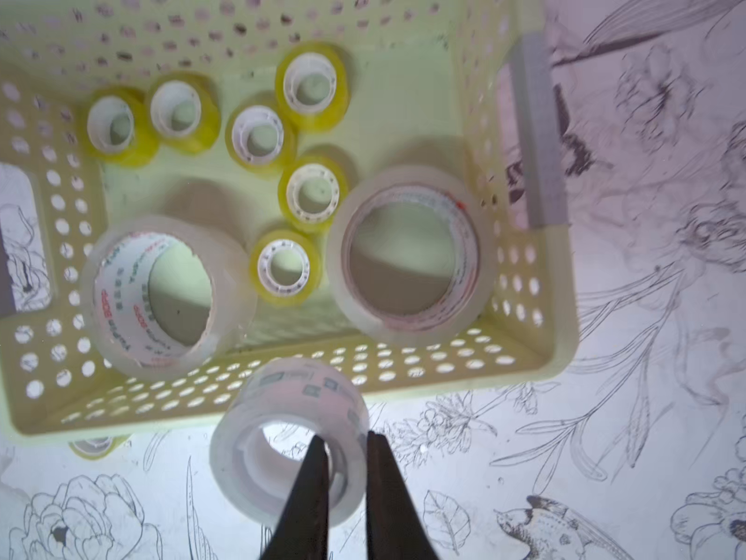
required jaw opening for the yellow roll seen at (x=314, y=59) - 1.9 inches
